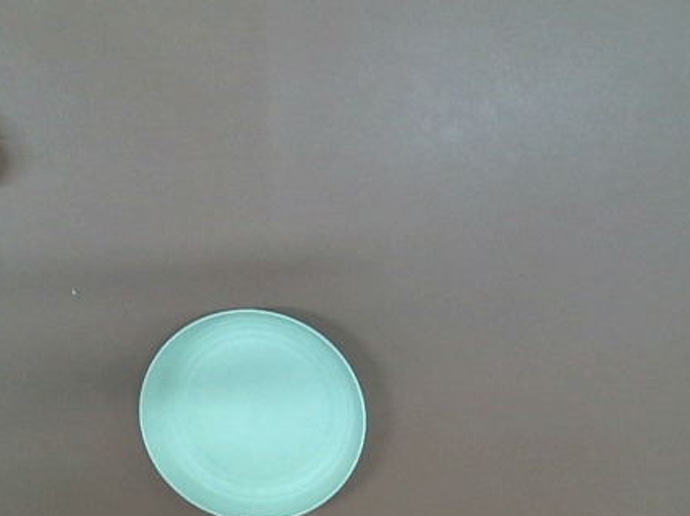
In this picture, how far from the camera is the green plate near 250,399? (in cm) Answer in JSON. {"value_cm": 63.3}
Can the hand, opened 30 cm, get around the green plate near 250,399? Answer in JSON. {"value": true}
